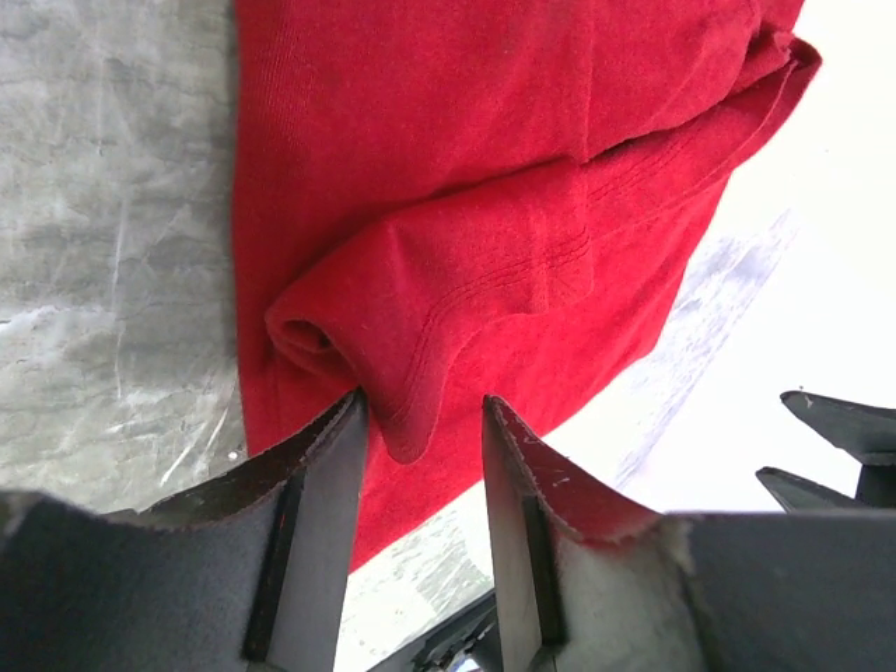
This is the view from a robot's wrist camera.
The red cloth at pixel (440, 251) is located 1.7 in from the end effector's fingertips.
